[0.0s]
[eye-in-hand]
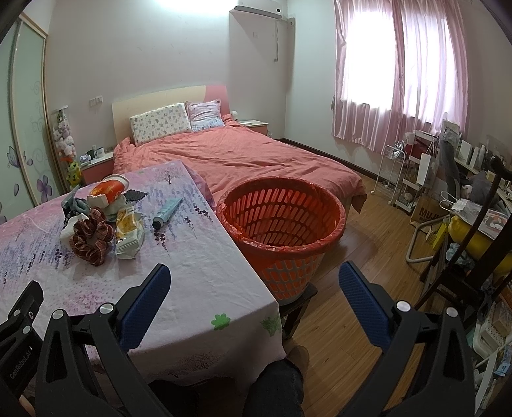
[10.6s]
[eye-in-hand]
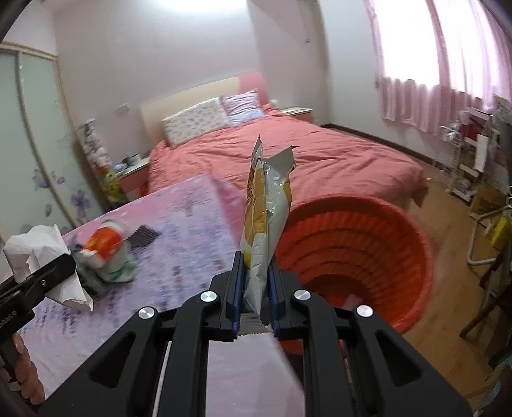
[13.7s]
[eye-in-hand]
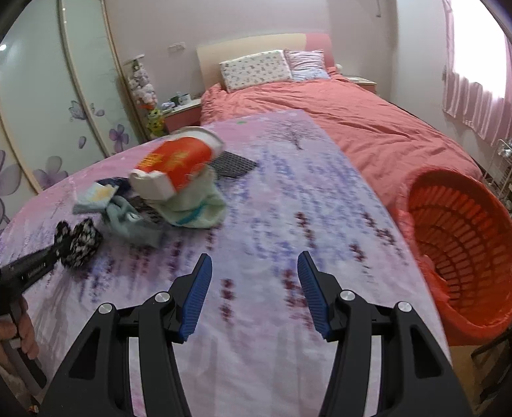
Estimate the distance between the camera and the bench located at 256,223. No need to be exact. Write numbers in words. twenty-one centimetres
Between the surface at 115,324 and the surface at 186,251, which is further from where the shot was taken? the surface at 186,251
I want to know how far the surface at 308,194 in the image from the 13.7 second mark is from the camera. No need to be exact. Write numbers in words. twenty-two centimetres
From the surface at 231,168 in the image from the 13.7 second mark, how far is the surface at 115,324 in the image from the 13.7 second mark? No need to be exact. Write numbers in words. twenty-five centimetres
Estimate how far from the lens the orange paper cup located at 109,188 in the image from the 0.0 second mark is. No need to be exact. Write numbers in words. thirty-four centimetres
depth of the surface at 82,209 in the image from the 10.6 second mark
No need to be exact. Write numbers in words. one hundred fifty centimetres
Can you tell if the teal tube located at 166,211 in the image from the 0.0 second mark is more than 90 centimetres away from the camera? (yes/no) no
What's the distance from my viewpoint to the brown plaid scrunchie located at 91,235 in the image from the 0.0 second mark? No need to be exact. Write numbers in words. twenty-six centimetres
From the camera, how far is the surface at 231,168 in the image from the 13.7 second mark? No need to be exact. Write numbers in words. twenty-eight centimetres
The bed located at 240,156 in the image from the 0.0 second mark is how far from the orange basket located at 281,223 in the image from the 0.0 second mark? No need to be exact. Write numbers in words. ninety-six centimetres
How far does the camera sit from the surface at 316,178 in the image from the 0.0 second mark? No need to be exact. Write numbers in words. one hundred eleven centimetres
